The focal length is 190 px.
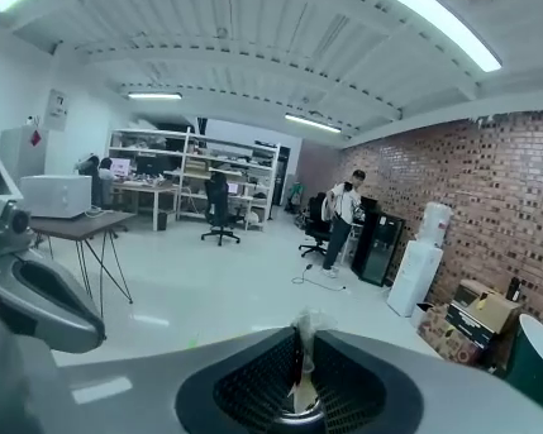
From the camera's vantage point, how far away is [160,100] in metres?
4.291

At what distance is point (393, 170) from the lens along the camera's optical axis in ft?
8.933

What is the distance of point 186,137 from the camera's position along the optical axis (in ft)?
13.159

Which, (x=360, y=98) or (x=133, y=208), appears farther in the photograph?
(x=133, y=208)

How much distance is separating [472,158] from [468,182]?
0.281 metres

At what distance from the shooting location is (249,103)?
13.789 feet

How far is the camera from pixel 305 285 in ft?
7.055

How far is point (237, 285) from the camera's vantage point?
6.533 feet

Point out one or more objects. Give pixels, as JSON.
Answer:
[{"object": "tea bag", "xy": [305, 330]}]

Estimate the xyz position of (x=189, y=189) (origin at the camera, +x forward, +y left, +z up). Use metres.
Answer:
(4.295, 1.849, 0.641)

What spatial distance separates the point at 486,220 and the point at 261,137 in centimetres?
543.4

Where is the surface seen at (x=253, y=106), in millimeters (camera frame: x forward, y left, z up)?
(4257, 466, 2538)

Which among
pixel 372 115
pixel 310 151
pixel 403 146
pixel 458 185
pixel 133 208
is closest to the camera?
pixel 458 185

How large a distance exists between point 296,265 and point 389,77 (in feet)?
9.787

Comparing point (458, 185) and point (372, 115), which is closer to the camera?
point (458, 185)

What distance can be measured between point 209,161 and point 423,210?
415.7cm

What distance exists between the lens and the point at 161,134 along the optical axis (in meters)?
4.335

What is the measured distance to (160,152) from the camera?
163.66 inches
